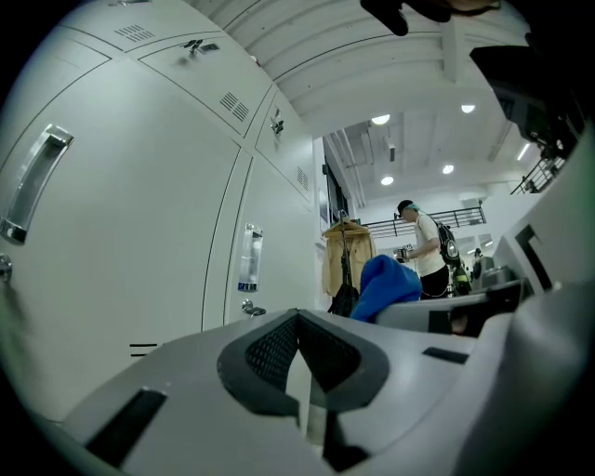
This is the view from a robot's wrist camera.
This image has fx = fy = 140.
### The point at x=414, y=194 vs the point at x=384, y=134: is the first one farther from the camera?
Yes.

### Depth estimate for the point at x=238, y=218, please. Report lengths in cm.
22 centimetres.

### quick check: the point at x=302, y=209 or the cloth @ x=385, y=284 closer to cam?
The cloth @ x=385, y=284.

### Which is the closer of the two, the point at x=377, y=135 or the point at x=349, y=119?
The point at x=349, y=119.

